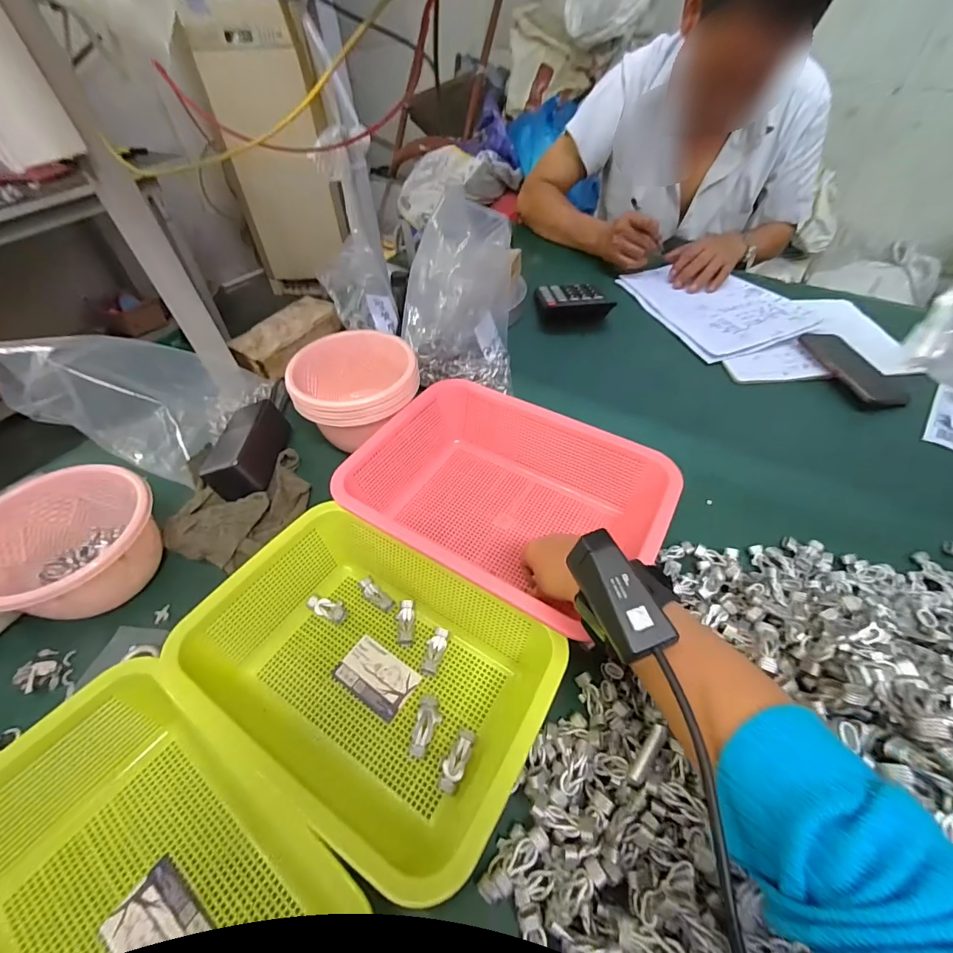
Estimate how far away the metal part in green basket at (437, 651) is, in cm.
38.4
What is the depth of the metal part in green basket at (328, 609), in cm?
41.2
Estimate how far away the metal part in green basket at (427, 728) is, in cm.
34.0
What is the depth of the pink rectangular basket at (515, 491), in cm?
45.6
